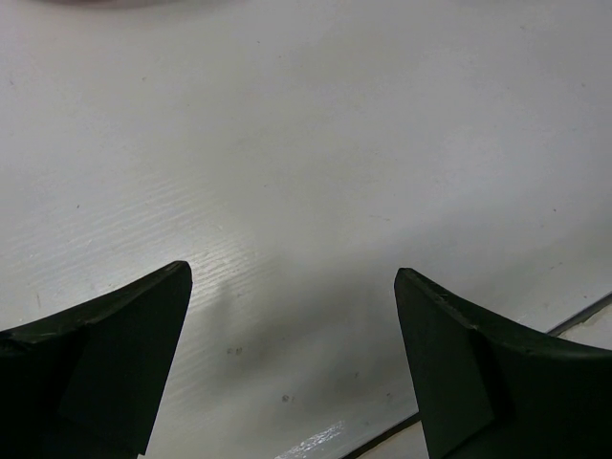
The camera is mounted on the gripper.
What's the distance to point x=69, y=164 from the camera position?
22.2 centimetres
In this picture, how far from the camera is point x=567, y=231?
25.4 centimetres
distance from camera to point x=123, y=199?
22.2 centimetres
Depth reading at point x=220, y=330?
21.7 centimetres
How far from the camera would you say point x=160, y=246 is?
22.1 centimetres
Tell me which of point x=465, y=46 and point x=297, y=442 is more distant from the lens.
Point x=465, y=46
